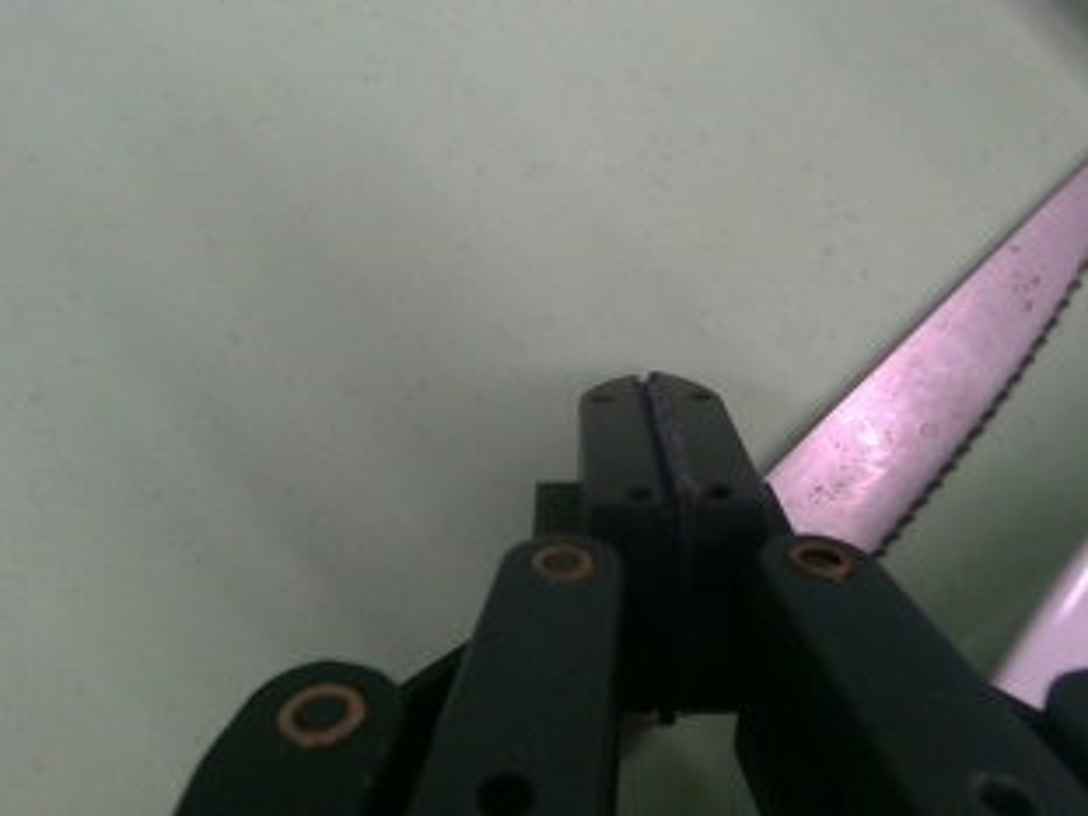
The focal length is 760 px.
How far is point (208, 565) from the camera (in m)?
0.118
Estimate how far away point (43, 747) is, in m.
0.120
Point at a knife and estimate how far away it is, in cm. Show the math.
Position in the image: (855, 481)
Edge pixels: (946, 301), (1020, 375)
Size in the image = √((1020 − 946)² + (375 − 301)²) = 105 px
Physical size ≈ 1.4 cm
Depth = focal length × physical size / size in the image = 760 × 1.4 / 105 = 10.1 cm
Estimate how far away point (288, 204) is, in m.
0.119
